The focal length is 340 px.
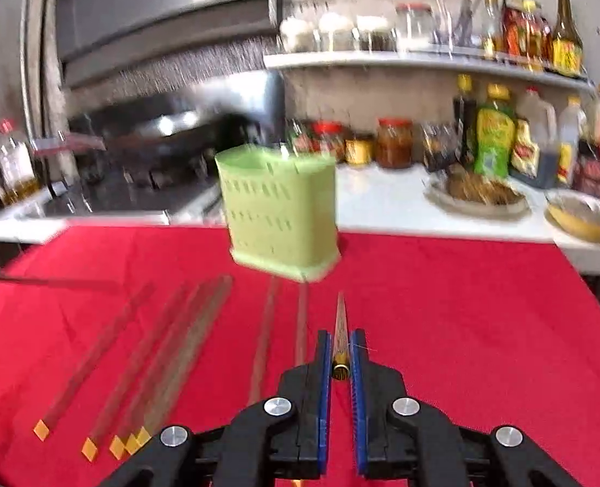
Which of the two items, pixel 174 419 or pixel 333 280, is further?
pixel 333 280

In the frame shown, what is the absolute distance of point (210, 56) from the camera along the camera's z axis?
0.84 metres

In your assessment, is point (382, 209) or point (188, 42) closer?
point (382, 209)

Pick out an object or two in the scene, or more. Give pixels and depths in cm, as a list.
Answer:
- white counter (390, 208): 59.0 cm
- green slotted utensil holder (281, 219): 38.1 cm
- red tablecloth (471, 322): 30.4 cm

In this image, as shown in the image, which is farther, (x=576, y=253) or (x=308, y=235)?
(x=576, y=253)

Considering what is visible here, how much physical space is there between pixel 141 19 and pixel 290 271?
0.94 metres

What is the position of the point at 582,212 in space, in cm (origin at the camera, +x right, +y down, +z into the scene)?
(50.7, -6.5, 44.5)

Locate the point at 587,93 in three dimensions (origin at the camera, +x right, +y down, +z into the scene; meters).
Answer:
(0.695, -0.394, 0.535)

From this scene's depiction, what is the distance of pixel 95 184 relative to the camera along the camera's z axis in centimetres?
91.9

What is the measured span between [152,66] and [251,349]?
99.1 centimetres

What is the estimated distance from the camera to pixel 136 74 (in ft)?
3.00

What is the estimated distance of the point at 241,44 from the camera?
80.8 cm

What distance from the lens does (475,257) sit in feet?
1.34

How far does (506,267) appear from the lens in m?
0.38

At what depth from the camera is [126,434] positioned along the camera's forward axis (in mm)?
217

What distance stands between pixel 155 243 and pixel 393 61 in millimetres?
599

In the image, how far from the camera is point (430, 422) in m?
0.06

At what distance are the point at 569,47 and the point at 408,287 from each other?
0.71 m
